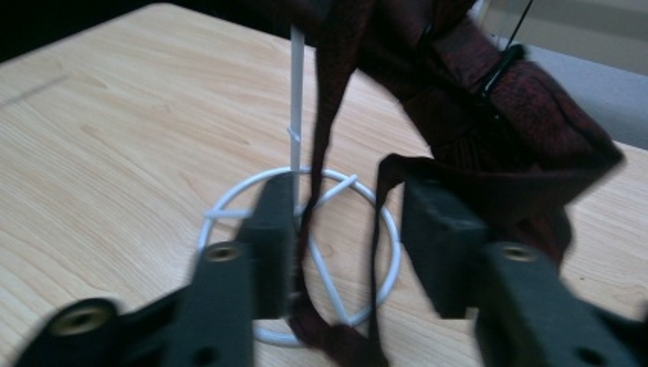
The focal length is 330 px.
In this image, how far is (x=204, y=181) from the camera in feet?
0.864

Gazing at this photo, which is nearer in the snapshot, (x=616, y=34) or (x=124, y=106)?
(x=124, y=106)

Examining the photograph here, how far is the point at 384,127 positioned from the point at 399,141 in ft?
0.074

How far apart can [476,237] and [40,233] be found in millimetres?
275

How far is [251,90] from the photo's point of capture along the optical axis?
0.350m

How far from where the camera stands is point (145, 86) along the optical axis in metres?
0.347

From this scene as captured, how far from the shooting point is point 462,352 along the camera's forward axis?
18.7cm

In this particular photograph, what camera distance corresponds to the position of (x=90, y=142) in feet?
0.939

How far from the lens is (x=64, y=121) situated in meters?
0.304

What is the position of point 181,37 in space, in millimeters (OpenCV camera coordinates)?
(-182, -186, 422)

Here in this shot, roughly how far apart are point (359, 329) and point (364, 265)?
0.137ft

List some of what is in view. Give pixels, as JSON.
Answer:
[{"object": "cloth", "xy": [488, 98]}, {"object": "dangling strap", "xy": [333, 92]}]

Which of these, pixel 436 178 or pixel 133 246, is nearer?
pixel 436 178

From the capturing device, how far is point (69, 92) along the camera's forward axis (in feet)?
1.096

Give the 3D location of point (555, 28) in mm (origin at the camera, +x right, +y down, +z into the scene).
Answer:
(801, -534, 1137)

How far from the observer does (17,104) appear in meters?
0.317

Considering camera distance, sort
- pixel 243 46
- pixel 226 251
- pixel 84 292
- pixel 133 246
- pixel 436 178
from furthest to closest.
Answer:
pixel 243 46
pixel 133 246
pixel 84 292
pixel 436 178
pixel 226 251
